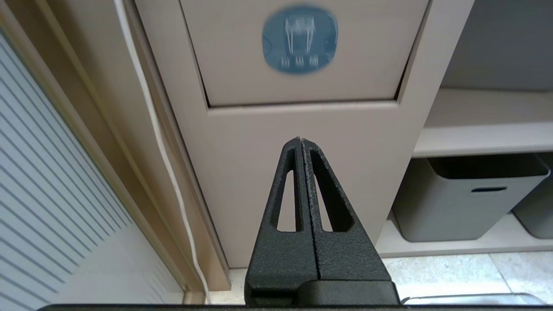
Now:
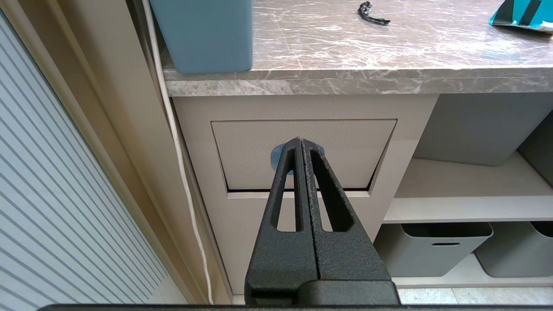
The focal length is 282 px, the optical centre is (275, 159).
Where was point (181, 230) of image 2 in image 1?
[148, 162]
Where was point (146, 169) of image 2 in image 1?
[73, 38]
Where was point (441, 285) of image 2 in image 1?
[476, 250]
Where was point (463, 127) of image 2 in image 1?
[513, 32]
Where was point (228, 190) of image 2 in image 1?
[209, 105]
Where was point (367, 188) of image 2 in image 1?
[395, 97]
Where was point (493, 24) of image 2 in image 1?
out of view
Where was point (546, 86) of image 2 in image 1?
out of view
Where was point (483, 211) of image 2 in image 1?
[543, 138]
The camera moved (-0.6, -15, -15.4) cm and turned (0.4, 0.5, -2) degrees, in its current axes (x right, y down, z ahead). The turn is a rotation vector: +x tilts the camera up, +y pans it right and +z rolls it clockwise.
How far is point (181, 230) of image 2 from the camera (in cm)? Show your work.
Same point in image 1: (148, 162)
Lens distortion: small
Without the rotation = (148, 162) rotated by (-0.4, -0.5, 2) degrees = (145, 159)
Disparity in y = 159 - 230 = -71 px
Pixels from centre = 159 - 159 = 0 px
Depth = (focal length * move down - pixels from centre * move ahead) / disparity = (282 * (-15) - 0 * (-15.4)) / (-71) = (-4230 - 0) / (-71) = -4230 / (-71) = 59.6 cm
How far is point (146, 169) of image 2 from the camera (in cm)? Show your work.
Same point in image 1: (73, 38)
Lens distortion: small
Without the rotation = (73, 38) rotated by (-0.4, -0.5, 2) degrees = (74, 33)
Disparity in y = 33 - 169 = -136 px
Pixels from centre = 33 - 159 = -126 px
Depth = (focal length * move down - pixels from centre * move ahead) / disparity = (282 * (-15) - (-126) * (-15.4)) / (-136) = (-4230 - 1940.4) / (-136) = -6170.4 / (-136) = 45.4 cm
